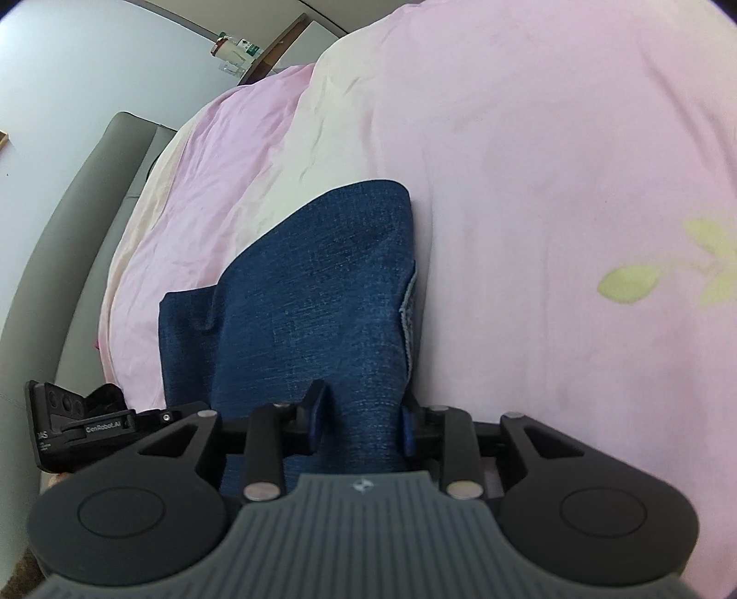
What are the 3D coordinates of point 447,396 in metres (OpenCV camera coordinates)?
(0.031, 0.033, 0.123)

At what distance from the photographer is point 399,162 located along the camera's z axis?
207 millimetres

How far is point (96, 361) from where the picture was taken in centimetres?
61.3

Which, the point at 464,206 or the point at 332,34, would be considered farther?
the point at 332,34

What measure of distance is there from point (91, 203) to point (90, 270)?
205 millimetres

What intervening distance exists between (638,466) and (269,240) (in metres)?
0.202

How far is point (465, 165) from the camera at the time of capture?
0.521ft

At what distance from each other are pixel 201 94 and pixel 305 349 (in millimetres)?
1549

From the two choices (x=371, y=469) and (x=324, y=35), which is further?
(x=324, y=35)

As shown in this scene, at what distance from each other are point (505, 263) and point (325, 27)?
1.680m

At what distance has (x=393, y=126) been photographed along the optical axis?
0.764ft

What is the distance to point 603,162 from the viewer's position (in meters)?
0.099

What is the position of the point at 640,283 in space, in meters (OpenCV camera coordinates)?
(0.084, -0.008, 0.080)

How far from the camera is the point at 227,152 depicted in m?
0.532

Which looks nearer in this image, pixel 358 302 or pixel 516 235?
pixel 516 235

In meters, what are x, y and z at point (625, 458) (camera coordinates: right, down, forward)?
(0.071, 0.041, 0.068)

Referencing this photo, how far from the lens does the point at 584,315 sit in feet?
0.306

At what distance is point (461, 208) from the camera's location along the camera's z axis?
0.496ft

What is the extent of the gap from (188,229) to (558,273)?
0.532 meters

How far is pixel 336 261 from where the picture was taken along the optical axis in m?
0.162

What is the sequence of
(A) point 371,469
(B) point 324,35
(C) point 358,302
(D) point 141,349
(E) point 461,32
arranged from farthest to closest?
1. (B) point 324,35
2. (D) point 141,349
3. (E) point 461,32
4. (C) point 358,302
5. (A) point 371,469

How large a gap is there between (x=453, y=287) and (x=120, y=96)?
1.514 metres

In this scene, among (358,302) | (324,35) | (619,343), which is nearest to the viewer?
(619,343)
